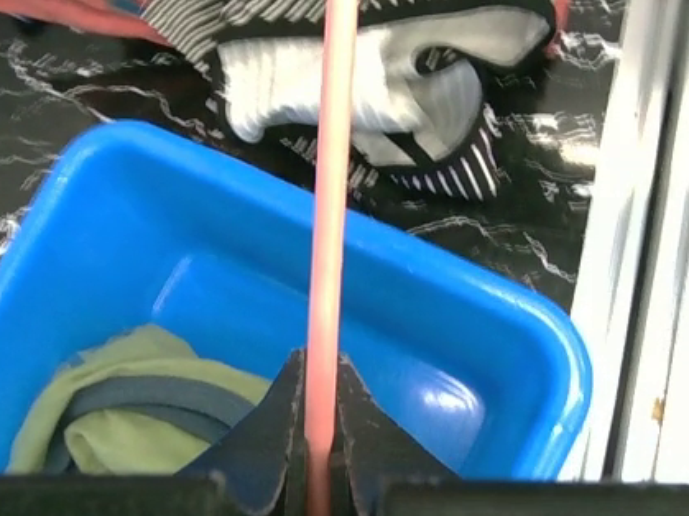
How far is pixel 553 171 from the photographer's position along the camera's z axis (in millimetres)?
435

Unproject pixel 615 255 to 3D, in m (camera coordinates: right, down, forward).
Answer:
(0.173, -0.001, 0.412)

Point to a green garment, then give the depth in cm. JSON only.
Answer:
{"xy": [117, 395], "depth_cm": 35.2}

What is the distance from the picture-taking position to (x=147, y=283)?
44.7 centimetres

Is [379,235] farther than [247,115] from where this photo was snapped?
No

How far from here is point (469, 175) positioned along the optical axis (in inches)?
16.06

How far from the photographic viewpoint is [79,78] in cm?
54.5

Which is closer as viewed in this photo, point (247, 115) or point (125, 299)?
point (247, 115)

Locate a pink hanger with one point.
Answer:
(334,129)

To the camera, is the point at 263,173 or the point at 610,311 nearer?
the point at 263,173

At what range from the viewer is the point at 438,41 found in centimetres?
37.2

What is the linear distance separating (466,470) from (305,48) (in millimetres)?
276

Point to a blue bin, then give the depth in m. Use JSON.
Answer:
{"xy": [495, 306], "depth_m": 0.291}

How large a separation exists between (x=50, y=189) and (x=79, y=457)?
156 mm

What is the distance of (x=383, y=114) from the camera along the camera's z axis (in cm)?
38.5

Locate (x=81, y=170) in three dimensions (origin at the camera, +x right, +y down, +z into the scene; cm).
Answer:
(-15.1, -5.0, 36.5)

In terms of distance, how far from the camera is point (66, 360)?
1.285ft

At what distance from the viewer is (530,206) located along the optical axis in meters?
0.43

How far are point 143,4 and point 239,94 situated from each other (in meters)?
0.12

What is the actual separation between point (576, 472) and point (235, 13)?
0.35 m
